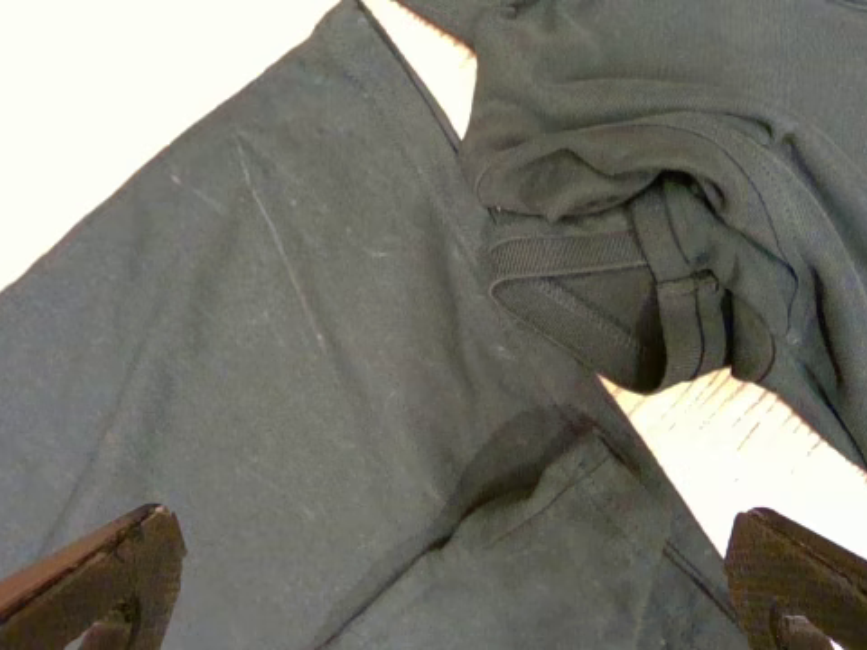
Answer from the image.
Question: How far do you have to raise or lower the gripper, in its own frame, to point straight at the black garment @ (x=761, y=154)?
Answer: up: 4.1 centimeters

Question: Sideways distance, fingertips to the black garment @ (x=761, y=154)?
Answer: right: 10.3 centimeters

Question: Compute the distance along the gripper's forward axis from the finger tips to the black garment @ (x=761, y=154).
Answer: about 13.2 centimeters

